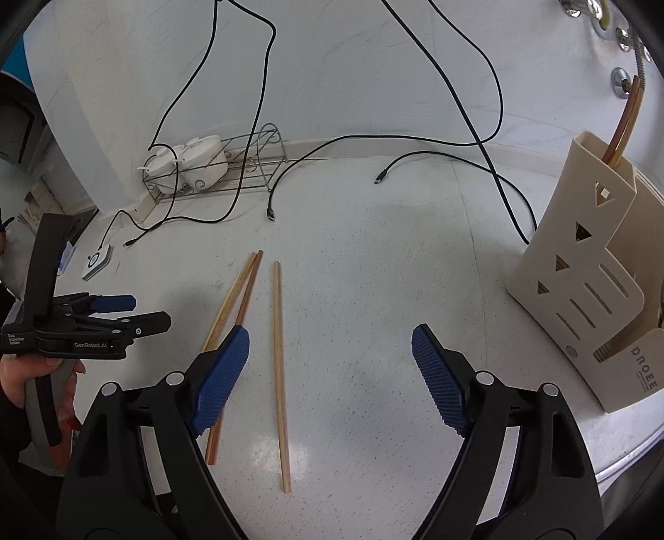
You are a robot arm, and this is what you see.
### In terms of depth, which comes first from the camera: the surface at (399,177) or the surface at (281,461)?
The surface at (281,461).

### Between the surface at (369,170) and the surface at (281,461), what's the distance?
Approximately 39.4 centimetres.

### Can you tell me whether the surface at (301,329) or the surface at (426,81) is closer to the camera?
The surface at (301,329).

### distance from camera to the surface at (164,241)?
Approximately 37.0 centimetres.

### Which one's nearer, the surface at (329,382) or the surface at (369,170)?
The surface at (329,382).

### Please give distance of the surface at (399,177) from the surface at (164,241).
Approximately 39.9 centimetres.

### What distance is there between the surface at (426,81) and the surface at (329,382)?
Approximately 40.6 centimetres.

